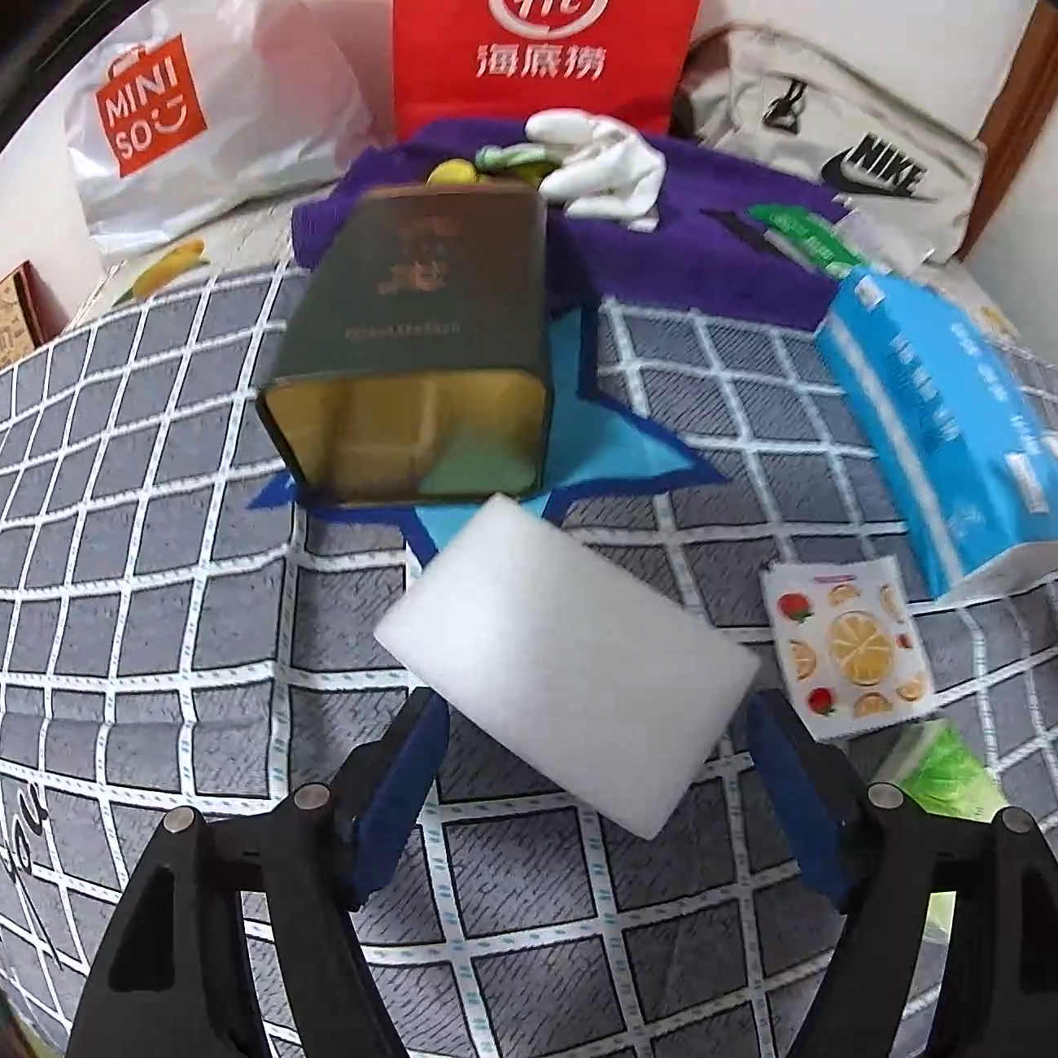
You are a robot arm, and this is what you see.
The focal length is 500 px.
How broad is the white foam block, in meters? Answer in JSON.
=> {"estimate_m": 0.048}
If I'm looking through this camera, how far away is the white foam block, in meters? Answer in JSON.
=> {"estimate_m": 0.107}
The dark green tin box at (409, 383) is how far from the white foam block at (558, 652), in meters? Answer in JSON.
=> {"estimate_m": 0.072}
